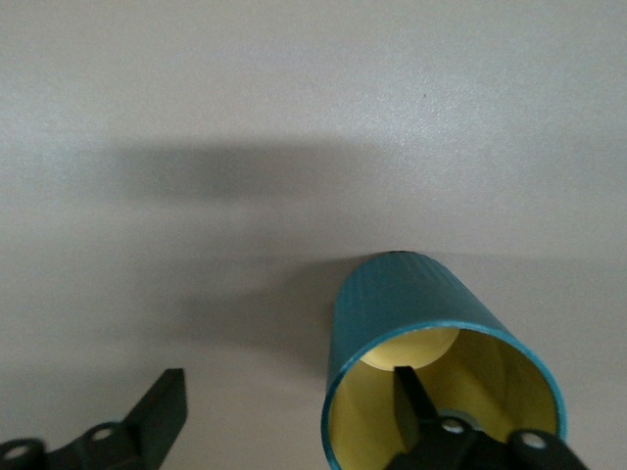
Prompt: Say which is nearer to the lens: point column 193, row 178 or the dark teal cup at pixel column 411, row 305.
Response: The dark teal cup at pixel column 411, row 305

Prompt: i need the depth for point column 597, row 114
Response: About 18.5 cm

Prompt: Compute the depth of point column 240, row 328 in camera coordinates.
Response: About 22.4 cm

Prompt: Distance, point column 240, row 328 to the dark teal cup at pixel column 411, row 305?
Response: About 11.9 cm

Prompt: camera to point column 572, row 356 distance pls
Response: About 21.5 cm

